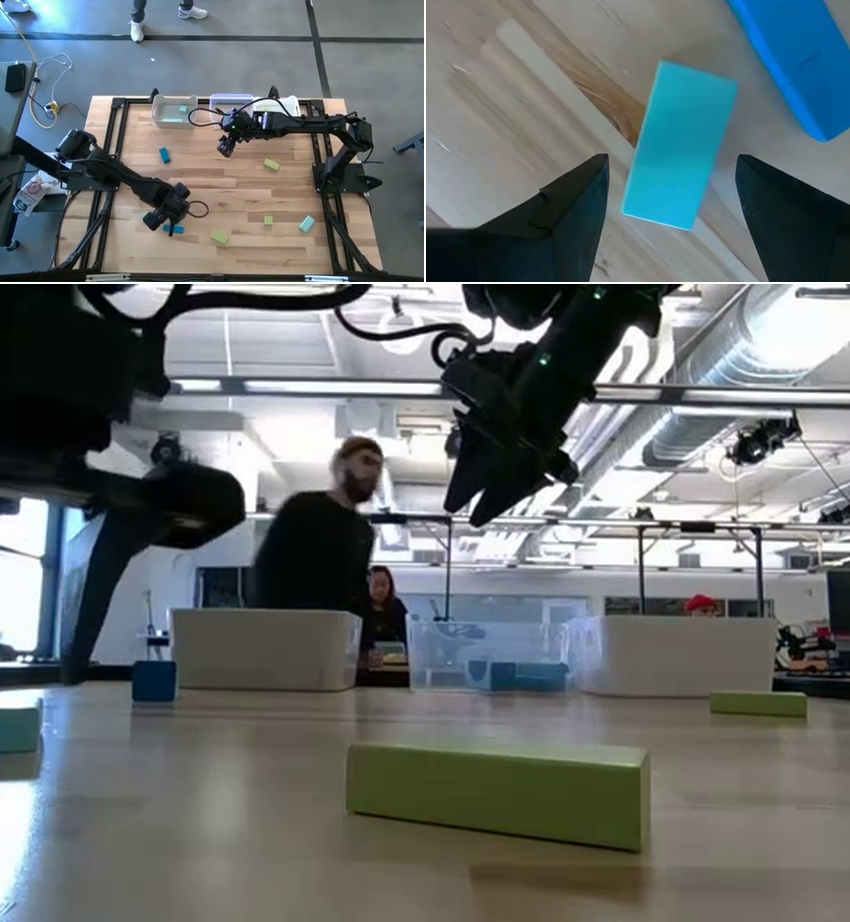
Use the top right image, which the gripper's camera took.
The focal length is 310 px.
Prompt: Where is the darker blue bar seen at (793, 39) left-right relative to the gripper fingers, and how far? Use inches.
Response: Right 1.5 inches

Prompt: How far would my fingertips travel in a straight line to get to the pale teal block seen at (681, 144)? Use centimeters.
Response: About 1.0 centimeters

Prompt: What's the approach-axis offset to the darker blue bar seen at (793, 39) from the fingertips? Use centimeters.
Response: About 1.0 centimeters

